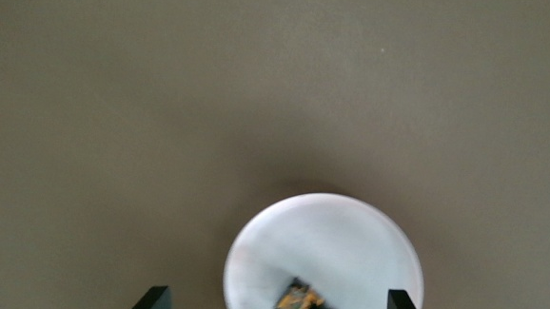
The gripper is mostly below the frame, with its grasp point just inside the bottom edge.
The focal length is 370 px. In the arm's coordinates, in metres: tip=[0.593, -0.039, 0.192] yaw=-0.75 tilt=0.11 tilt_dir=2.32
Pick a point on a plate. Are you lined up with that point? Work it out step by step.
Plate: pixel (333, 228)
Where the gripper would land: (314, 206)
Gap right in the picture ≈ 0.018 m
Gap up in the picture ≈ -0.022 m
Picture right, in the arm's axes = (cos(yaw), sin(yaw)) = (cos(-0.75), sin(-0.75)) = (0.732, -0.682)
Picture up, in the arm's axes = (-sin(yaw), cos(yaw)) = (0.682, 0.732)
Move = gap right × picture right + gap up × picture up = 0.018 × (0.732, -0.682) + (-0.022) × (0.682, 0.732) = (-0.002, -0.028) m
New position = tip + move = (0.593, -0.039) + (-0.002, -0.028) = (0.591, -0.067) m
Length of the move = √((-0.002)² + (-0.028)²) = 0.028 m
Lined up (within 0.02 m)? 0.028 ≥ 0.02, so no
